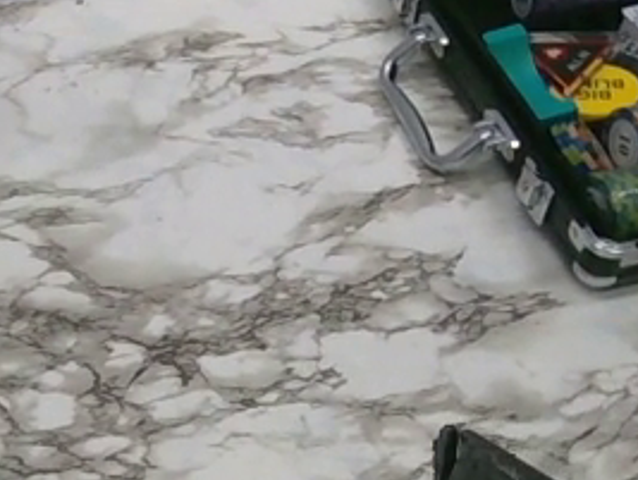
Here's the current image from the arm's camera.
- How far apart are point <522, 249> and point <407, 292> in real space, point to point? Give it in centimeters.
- about 7 centimeters
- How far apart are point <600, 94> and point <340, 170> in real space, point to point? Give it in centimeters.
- about 16 centimeters
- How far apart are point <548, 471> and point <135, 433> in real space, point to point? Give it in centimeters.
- about 18 centimeters
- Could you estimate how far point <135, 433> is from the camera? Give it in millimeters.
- about 412 millimeters
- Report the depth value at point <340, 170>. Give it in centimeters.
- about 54 centimeters
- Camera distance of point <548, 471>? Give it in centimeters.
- about 42 centimeters
